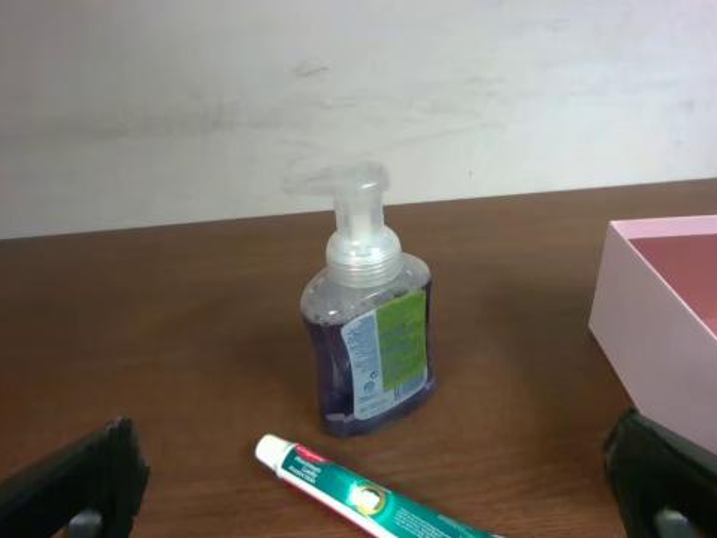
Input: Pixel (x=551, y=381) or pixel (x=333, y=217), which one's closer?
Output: pixel (x=551, y=381)
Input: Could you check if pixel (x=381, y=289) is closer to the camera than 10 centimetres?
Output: no
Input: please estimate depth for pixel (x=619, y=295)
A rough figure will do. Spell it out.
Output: thirty-two centimetres
